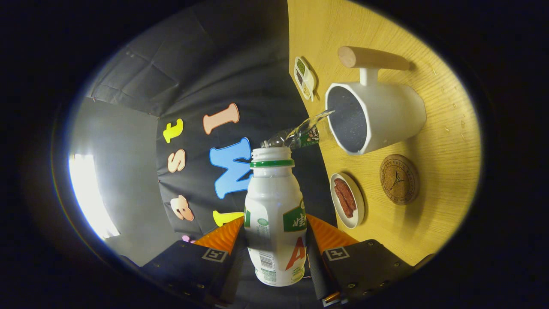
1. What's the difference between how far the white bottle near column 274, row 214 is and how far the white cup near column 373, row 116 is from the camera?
By about 2.5 centimeters.
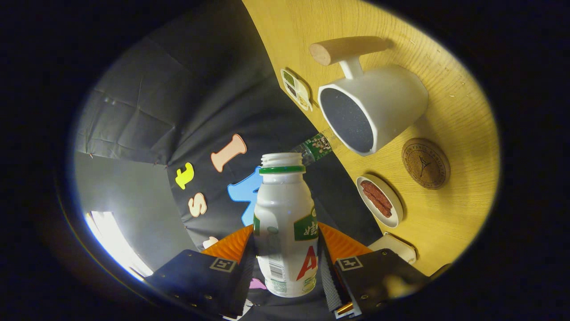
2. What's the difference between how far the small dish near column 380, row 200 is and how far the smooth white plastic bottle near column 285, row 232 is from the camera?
By about 19.8 centimeters.
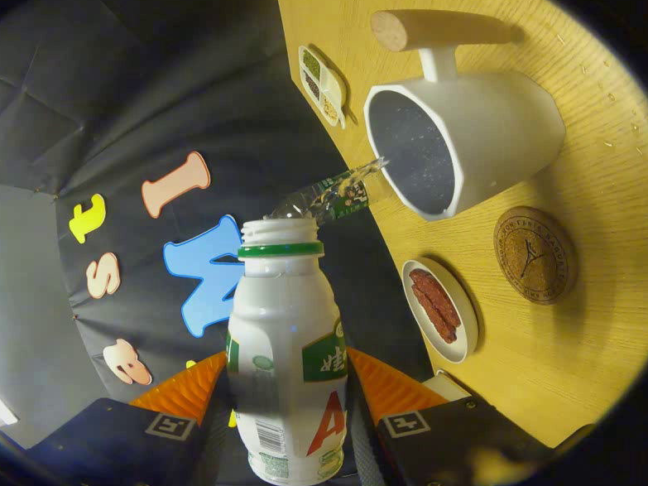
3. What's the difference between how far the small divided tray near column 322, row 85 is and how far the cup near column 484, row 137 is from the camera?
By about 30.8 centimeters.
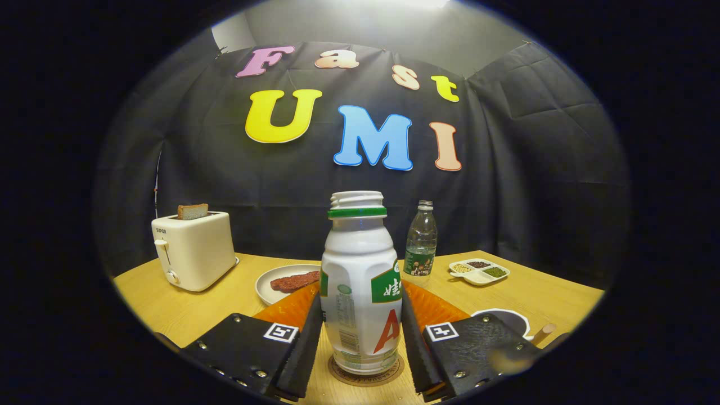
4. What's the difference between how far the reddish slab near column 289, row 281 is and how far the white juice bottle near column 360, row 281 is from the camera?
By about 19.4 centimeters.
